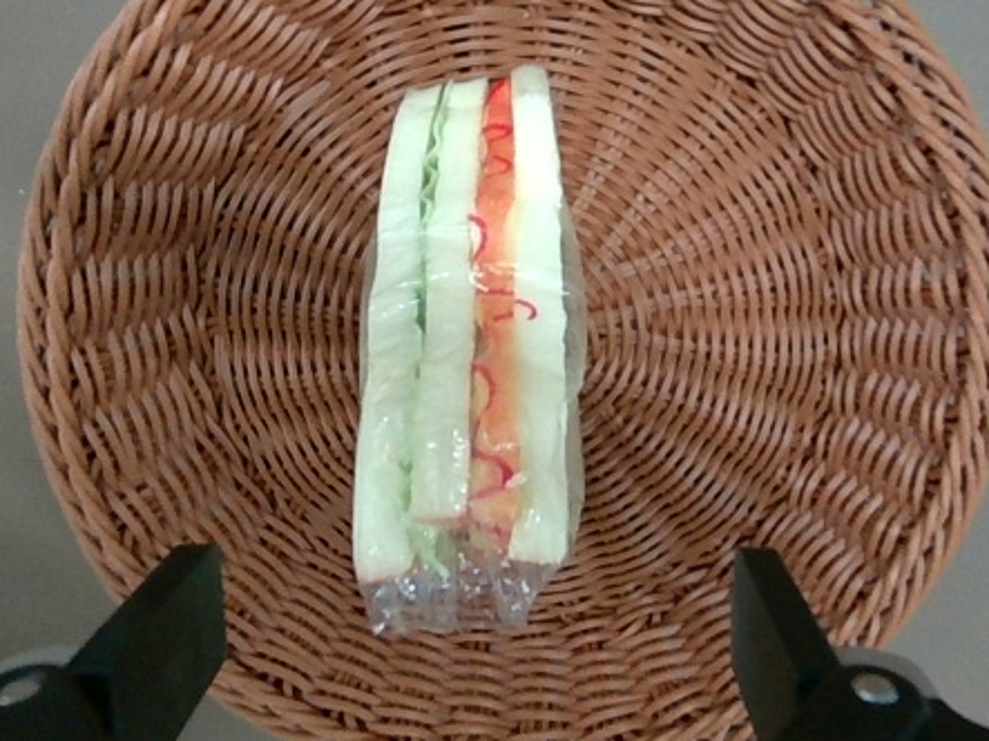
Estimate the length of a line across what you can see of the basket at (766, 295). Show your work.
Actual size ~ 29.0 cm
Opposite edges: (108, 588), (919, 26)
Apparent size = sqrt((919 - 108)**2 + (588 - 26)**2) = 987 px
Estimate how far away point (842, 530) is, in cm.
28.3
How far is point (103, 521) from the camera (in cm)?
26.0
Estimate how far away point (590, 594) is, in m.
0.31
